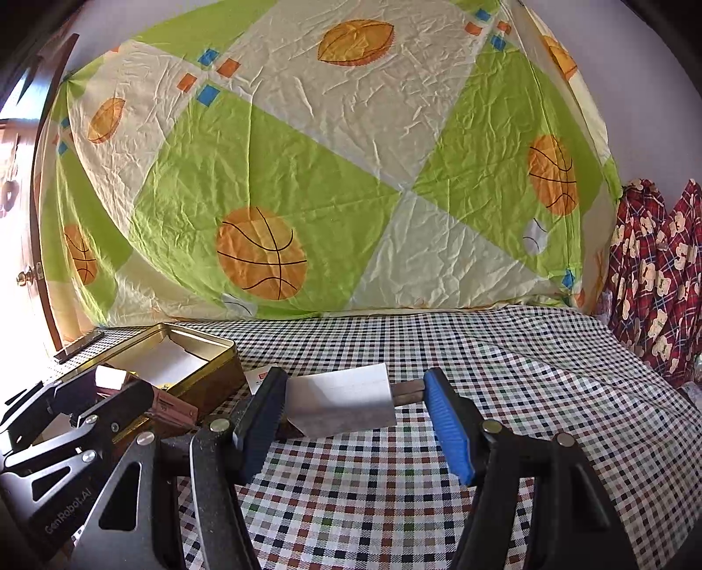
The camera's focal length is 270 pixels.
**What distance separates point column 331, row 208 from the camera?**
39.1 cm

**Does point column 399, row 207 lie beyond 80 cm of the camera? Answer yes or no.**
no

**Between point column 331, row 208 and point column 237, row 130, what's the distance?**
21.4 cm

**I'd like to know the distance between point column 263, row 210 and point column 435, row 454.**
39.3 cm

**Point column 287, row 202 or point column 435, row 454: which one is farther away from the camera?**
point column 287, row 202

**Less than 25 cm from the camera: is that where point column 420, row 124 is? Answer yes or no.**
no

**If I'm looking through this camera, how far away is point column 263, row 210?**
38.8 cm

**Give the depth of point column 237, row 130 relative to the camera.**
34.2 cm

